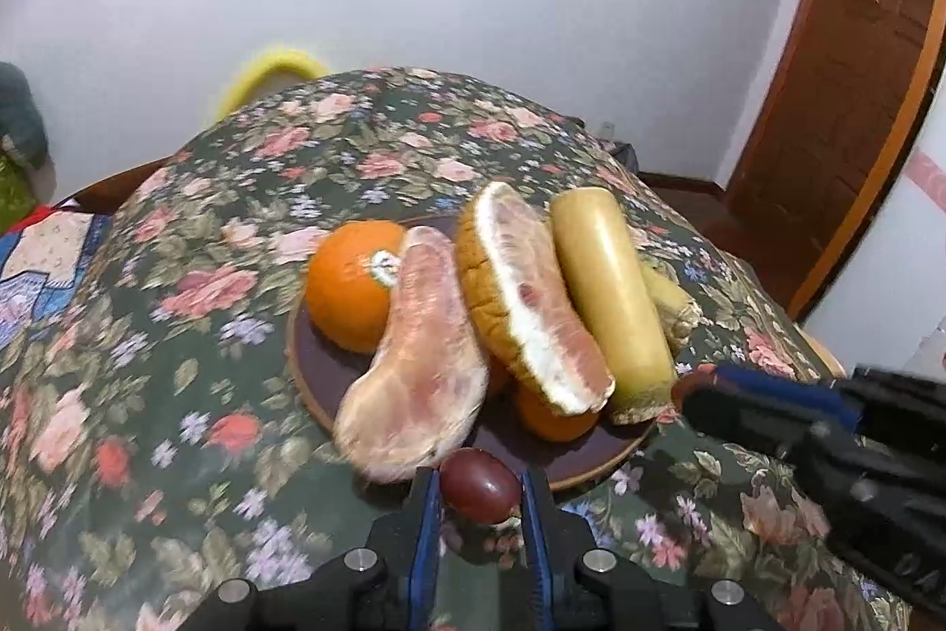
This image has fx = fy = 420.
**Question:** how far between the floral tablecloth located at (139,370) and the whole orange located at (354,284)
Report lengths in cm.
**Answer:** 12.4 cm

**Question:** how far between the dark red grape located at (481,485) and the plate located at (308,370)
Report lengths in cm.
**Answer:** 10.6 cm

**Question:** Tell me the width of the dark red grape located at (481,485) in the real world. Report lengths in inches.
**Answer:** 1.0 in

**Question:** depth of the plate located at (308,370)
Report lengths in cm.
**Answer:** 17.9 cm

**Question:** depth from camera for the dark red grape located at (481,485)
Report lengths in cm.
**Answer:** 11.4 cm

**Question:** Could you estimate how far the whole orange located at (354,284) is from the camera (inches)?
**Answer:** 6.4 in

